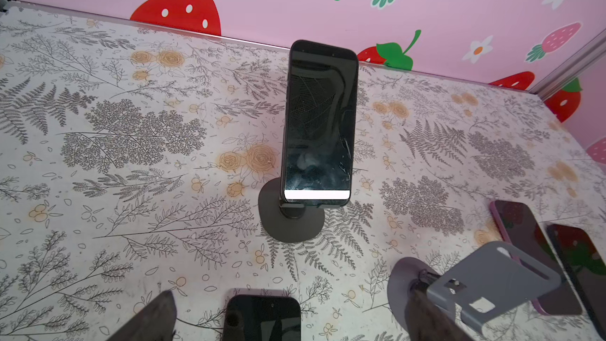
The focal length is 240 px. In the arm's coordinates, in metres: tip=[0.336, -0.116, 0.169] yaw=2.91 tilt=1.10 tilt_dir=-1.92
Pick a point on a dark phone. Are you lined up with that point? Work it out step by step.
Dark phone: pixel (262, 321)
Spot straight below the gripper: (256, 324)
Gap right in the picture ≈ 0.006 m
Gap up in the picture ≈ 0.001 m
Picture right, in the arm's axes = (cos(yaw), sin(yaw)) = (cos(2.91), sin(2.91)) = (-0.973, 0.230)
Picture up, in the arm's axes = (-sin(yaw), cos(yaw)) = (-0.230, -0.973)
Move = gap right · picture right + gap up · picture up = 0.006 · (-0.973, 0.230) + 0.001 · (-0.230, -0.973) = (-0.006, 0.000) m
Goal = tip + move = (0.336, -0.116) + (-0.006, 0.000) = (0.330, -0.116) m
Length of the move = √((-0.006)² + 0.000²) = 0.006 m
Lined up (within 0.02 m)? 0.006 < 0.02, so yes
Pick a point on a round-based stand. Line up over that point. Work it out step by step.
Round-based stand: pixel (291, 224)
Spot straight below the gripper: (256, 324)
Gap right in the picture ≈ 0.032 m
Gap up in the picture ≈ 0.092 m
Picture right, in the arm's axes = (cos(yaw), sin(yaw)) = (cos(2.91), sin(2.91)) = (-0.973, 0.230)
Picture up, in the arm's axes = (-sin(yaw), cos(yaw)) = (-0.230, -0.973)
Move = gap right · picture right + gap up · picture up = 0.032 · (-0.973, 0.230) + 0.092 · (-0.230, -0.973) = (-0.052, -0.082) m
Goal = tip + move = (0.336, -0.116) + (-0.052, -0.082) = (0.284, -0.198) m
Length of the move = √((-0.052)² + (-0.082)²) = 0.097 m
Lined up before moving (within 0.02 m)? 0.097 ≥ 0.02, so no
